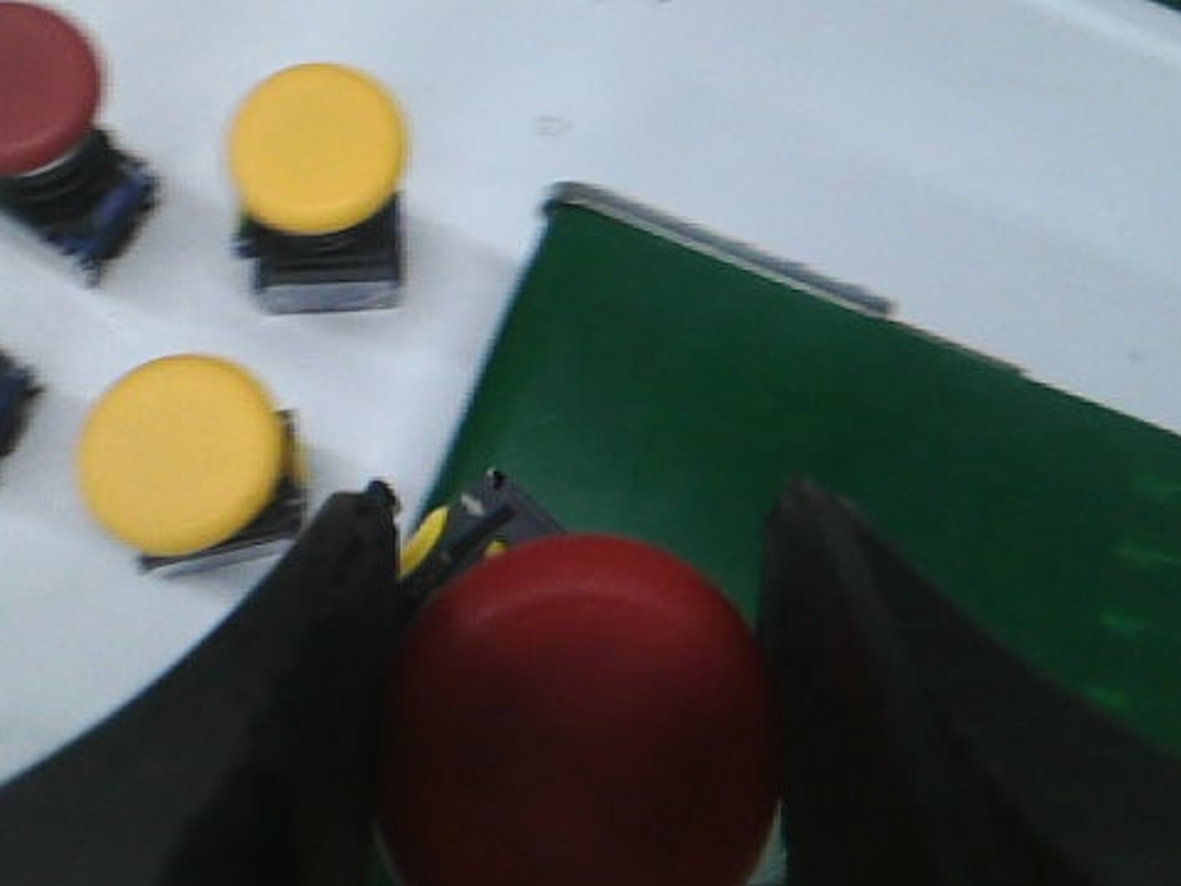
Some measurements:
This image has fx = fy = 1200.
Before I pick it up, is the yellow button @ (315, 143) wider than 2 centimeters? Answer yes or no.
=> yes
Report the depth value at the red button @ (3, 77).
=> 24.9 centimeters
